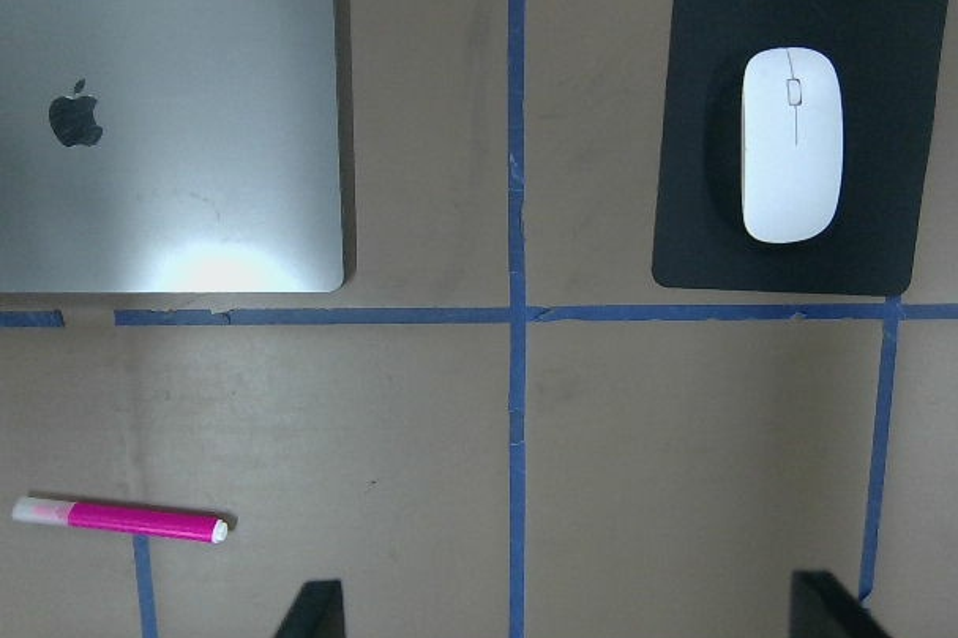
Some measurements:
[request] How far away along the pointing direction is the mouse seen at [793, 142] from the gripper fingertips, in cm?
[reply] In the pointing direction, the distance still to close between the jaws and the mouse seen at [793, 142] is 27.0 centimetres.
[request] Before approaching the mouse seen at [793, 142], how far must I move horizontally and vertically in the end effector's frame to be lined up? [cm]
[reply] The sideways and vertical offset from the gripper's axis to the mouse seen at [793, 142] is 15.0 centimetres right and 13.9 centimetres up.
